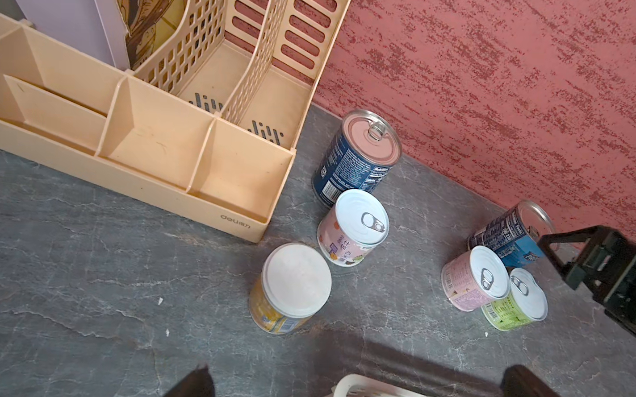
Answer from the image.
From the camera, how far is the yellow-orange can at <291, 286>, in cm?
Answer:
27.5 cm from the camera.
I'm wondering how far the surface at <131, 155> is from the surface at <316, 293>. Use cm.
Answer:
Estimated: 23.1 cm.
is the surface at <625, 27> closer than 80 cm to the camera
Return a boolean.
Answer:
True
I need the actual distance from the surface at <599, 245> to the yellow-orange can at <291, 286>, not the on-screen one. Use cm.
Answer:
Roughly 30.4 cm.
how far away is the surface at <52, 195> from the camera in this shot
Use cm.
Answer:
The depth is 32.2 cm.
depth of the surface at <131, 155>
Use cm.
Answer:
Close to 33.6 cm.
